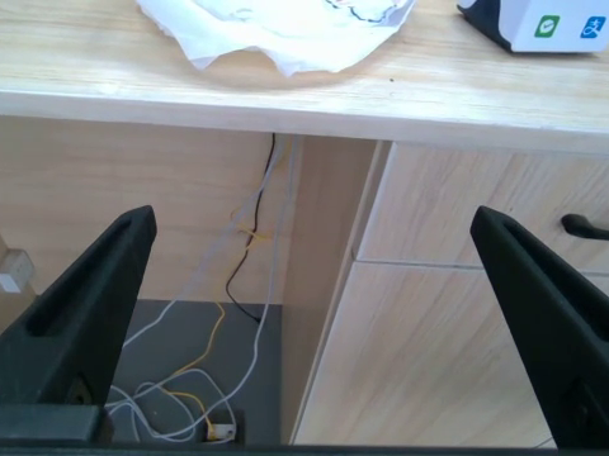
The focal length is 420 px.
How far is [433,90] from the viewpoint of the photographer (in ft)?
1.01

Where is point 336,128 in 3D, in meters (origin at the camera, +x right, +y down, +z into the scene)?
(0.022, -0.070, 0.296)

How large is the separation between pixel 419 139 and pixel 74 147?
77.6 cm

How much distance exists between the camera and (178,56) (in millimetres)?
317

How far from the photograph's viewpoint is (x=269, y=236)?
1.03 meters

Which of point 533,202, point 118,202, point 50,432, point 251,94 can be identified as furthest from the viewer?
point 118,202

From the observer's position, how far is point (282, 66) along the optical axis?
28.8 cm

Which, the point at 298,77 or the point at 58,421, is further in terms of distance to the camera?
the point at 298,77

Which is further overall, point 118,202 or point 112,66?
point 118,202

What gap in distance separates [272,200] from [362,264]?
55.1 cm

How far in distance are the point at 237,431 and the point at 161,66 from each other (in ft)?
3.15

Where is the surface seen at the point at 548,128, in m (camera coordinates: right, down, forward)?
(0.173, -0.071, 0.303)

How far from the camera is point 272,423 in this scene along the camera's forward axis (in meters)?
1.05

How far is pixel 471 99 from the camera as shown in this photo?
0.31m

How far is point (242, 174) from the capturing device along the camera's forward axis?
2.926 ft

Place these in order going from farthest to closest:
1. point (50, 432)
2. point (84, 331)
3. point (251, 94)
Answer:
point (251, 94) → point (84, 331) → point (50, 432)

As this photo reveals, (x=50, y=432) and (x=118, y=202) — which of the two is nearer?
(x=50, y=432)

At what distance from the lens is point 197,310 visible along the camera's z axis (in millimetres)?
1210

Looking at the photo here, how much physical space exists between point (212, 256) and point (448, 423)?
2.206ft

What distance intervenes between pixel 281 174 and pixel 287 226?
16.1 cm

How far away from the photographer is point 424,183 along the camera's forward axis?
34.3 centimetres

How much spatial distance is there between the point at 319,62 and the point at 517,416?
679 millimetres

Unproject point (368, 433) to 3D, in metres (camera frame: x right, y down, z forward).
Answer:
(0.113, 0.367, 0.737)
